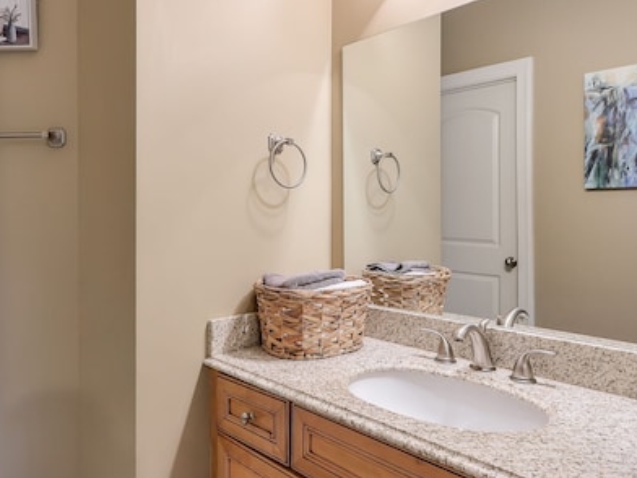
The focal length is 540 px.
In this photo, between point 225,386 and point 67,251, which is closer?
point 225,386

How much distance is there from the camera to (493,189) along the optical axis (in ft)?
4.97

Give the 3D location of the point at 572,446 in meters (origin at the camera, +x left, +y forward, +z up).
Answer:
(-0.43, 0.96, -0.35)

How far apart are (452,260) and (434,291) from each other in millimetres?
114

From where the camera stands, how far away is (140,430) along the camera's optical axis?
1.46 meters

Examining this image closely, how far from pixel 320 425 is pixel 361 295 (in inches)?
19.5

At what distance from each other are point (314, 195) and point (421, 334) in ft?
1.89

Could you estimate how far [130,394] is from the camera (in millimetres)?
1476

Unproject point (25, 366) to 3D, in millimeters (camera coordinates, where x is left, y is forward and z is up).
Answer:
(1040, 1867, -451)

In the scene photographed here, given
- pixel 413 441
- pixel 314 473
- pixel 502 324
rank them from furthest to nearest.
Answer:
pixel 502 324
pixel 314 473
pixel 413 441

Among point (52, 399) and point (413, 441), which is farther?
point (52, 399)

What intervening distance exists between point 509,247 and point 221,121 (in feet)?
2.91

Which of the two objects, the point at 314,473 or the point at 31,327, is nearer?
the point at 314,473

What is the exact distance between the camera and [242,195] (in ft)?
5.35

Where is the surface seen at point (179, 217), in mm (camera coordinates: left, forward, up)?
(394, 1496, 63)

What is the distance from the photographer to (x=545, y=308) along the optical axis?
1.42m

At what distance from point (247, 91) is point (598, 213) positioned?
101 centimetres

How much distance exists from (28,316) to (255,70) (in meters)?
1.17

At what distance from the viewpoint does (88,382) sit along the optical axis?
5.86ft

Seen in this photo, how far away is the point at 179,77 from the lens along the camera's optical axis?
1477mm

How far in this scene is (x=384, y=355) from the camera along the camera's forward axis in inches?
61.6

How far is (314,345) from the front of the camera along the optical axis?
152 centimetres

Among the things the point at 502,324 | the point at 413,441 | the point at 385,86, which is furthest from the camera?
the point at 385,86
